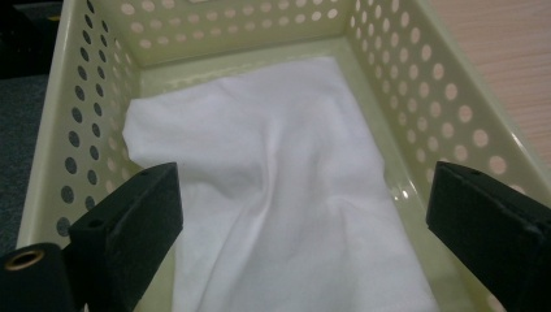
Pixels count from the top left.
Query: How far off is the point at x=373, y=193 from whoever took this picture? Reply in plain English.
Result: About 181 mm from the camera.
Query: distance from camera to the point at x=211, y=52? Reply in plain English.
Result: I'd say 258 mm.
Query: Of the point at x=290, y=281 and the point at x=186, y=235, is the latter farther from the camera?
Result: Yes
